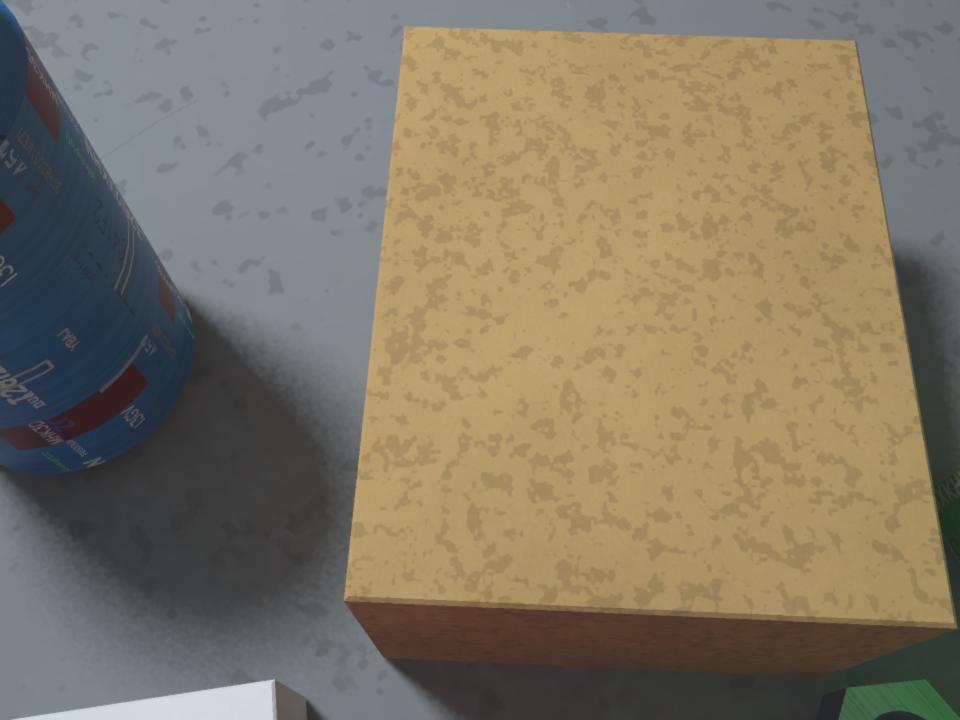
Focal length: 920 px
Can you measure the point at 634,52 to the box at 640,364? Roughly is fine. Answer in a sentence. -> I get 8 centimetres.
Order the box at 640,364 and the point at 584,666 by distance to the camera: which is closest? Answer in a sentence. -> I'd say the box at 640,364.
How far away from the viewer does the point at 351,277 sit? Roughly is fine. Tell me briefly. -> Roughly 28 centimetres.
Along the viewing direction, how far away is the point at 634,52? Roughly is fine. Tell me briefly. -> 22 centimetres from the camera.
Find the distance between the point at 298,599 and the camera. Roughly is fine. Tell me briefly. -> 24 centimetres from the camera.
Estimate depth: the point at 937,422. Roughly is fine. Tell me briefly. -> Looks like 26 centimetres.
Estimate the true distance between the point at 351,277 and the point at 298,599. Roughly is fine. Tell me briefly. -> ~10 centimetres
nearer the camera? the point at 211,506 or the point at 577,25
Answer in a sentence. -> The point at 211,506 sits closer.
